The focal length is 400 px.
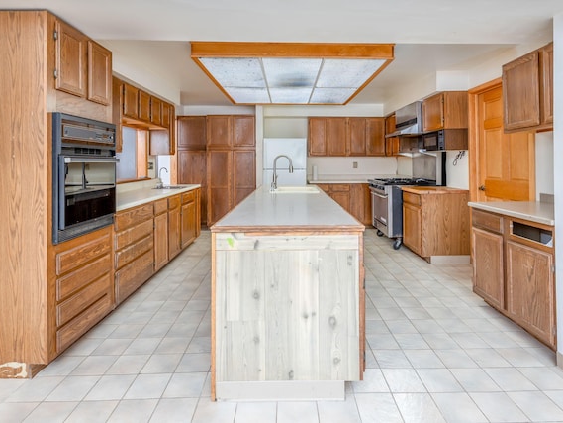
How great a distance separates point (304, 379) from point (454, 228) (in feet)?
11.6

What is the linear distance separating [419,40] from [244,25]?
1.27 meters

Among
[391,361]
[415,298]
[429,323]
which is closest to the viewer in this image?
[391,361]

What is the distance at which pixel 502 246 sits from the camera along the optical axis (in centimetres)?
284

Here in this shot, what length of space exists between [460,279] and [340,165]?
409 cm

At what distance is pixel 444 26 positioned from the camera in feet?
8.51

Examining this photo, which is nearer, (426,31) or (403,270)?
(426,31)

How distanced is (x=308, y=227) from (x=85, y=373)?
150cm

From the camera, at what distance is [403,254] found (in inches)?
208

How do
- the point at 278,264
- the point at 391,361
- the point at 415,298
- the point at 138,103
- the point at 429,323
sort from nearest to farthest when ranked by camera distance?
the point at 278,264 → the point at 391,361 → the point at 429,323 → the point at 415,298 → the point at 138,103

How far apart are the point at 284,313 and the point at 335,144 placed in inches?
230

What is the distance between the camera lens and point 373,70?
3.97m

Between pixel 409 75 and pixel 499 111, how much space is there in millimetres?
1359

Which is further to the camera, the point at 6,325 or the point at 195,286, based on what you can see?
the point at 195,286

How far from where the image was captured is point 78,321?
2.53 m

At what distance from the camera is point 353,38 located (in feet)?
9.36

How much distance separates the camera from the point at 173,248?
4.76 m

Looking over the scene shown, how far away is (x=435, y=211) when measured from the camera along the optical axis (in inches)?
190

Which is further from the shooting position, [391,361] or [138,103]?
[138,103]

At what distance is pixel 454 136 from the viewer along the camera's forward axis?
4.93 metres

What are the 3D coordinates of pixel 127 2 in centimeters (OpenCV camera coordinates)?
(-86, -116, 223)

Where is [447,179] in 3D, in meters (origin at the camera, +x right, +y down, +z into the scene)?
(2.24, -0.43, 5.43)

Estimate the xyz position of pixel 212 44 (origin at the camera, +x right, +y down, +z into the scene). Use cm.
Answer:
(-58, -141, 337)
